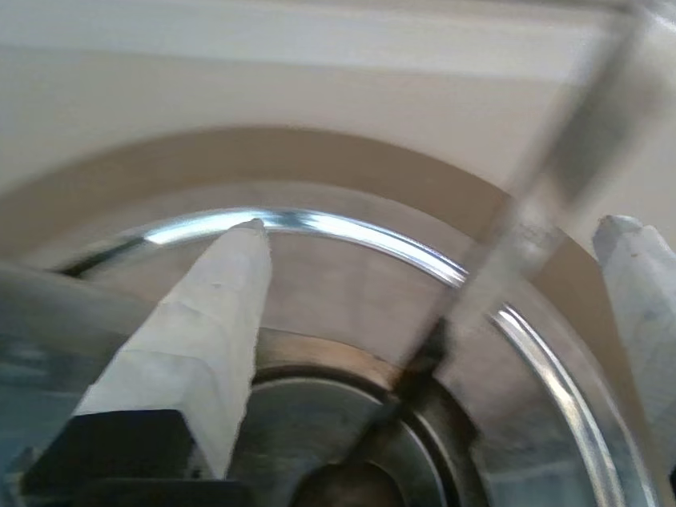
Prompt: How far from the camera would you say the spot at 243,208 is?
A: 10.0cm
B: 5.2cm
C: 19.1cm
D: 2.7cm
Response: C

Prompt: At what distance from the camera does the spot at 94,220 appear?
A: 9.4cm
B: 18.7cm
Response: B

Prompt: distance the spot at 354,183 and the spot at 243,208
A: 2.0cm
B: 4.2cm
Response: B

Prompt: So how far away from us is the spot at 354,183 in this picture?
A: 12.9cm
B: 19.8cm
Response: B

Prompt: How far back from the lens is the spot at 72,239?
A: 12.7cm
B: 8.8cm
C: 18.3cm
D: 6.1cm
Response: C

Prompt: Estimate how far the spot at 94,220 lies from the spot at 72,239 in the physical scene. I need it in centimeters.
Response: 1.0cm

Prompt: So how far away from us is the spot at 346,192 in this picture?
A: 31.4cm
B: 19.0cm
Response: B

